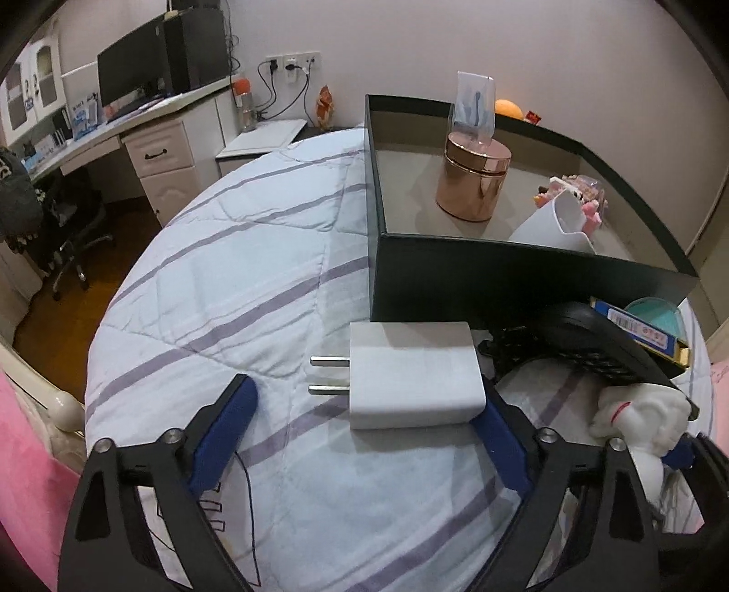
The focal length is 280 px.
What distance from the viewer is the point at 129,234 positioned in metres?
1.276

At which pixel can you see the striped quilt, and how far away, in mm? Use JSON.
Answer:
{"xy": [237, 283], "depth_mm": 142}

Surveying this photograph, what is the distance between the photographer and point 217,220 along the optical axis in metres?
0.177

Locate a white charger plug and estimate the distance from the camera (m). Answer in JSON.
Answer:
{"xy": [410, 378], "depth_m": 0.094}

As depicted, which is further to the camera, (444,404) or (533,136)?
(533,136)

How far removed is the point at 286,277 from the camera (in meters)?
0.146

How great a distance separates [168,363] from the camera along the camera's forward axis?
10.9 centimetres

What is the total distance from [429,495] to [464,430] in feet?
0.100

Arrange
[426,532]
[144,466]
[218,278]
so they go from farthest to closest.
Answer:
[218,278]
[426,532]
[144,466]

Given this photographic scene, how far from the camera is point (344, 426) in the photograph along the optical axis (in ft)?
0.329

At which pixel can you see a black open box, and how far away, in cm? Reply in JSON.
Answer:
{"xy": [456, 273], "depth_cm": 9.9}

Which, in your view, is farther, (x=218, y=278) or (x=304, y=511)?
(x=218, y=278)

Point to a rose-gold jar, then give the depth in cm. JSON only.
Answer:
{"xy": [474, 182], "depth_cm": 15.9}

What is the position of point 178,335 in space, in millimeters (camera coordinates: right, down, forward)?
(-89, 18, 119)

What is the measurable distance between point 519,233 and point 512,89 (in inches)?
53.95

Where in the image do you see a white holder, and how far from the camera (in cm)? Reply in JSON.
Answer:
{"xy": [556, 223], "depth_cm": 11.1}

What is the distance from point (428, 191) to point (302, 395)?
0.177 meters

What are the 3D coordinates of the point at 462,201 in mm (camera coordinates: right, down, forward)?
(71, -67, 173)

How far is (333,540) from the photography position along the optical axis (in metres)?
0.071

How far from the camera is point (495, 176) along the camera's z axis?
0.505 feet

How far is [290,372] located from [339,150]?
0.755 ft

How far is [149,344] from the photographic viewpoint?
114 mm
